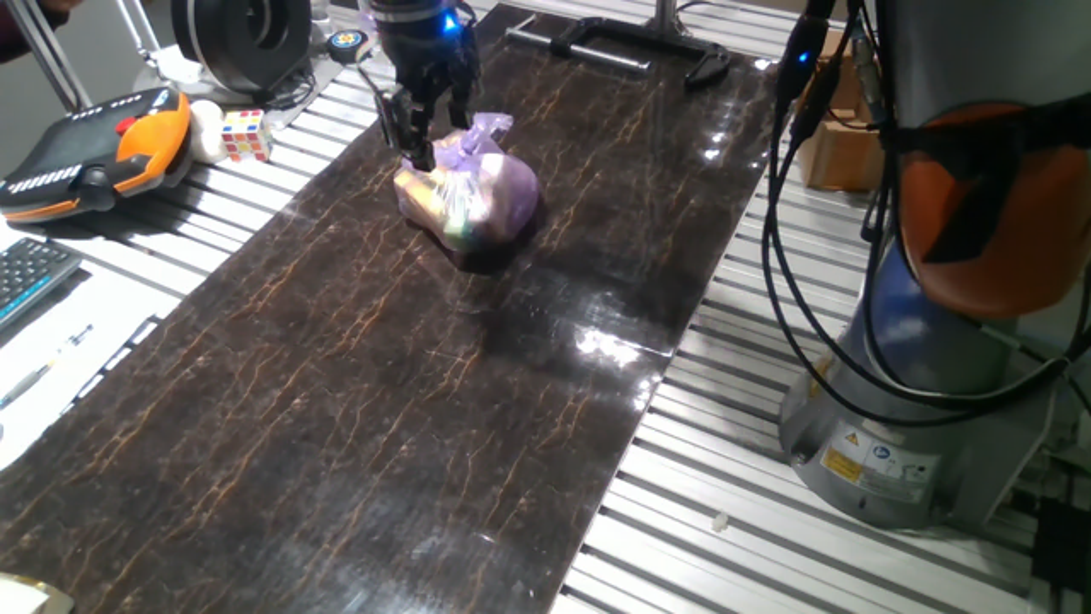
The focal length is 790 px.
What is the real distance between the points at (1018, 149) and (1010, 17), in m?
0.07
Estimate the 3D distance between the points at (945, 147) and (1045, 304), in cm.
11.5
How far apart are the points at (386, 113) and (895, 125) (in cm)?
44.4
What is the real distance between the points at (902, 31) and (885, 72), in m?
0.04
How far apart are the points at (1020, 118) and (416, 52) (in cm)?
48.3
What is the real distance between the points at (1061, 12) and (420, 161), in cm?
54.9
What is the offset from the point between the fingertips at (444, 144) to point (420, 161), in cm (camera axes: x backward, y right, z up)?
4.0, -1.9, -2.5
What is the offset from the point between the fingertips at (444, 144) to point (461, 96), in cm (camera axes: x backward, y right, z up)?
0.7, 1.9, 4.9
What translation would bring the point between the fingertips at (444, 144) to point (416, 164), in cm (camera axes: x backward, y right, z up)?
4.0, -2.2, -2.9
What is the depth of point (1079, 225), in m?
0.46
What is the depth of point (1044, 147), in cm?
44.5
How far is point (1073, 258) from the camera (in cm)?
46.4
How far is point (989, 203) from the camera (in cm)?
46.5
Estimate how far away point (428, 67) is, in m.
0.75
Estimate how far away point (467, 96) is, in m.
0.83
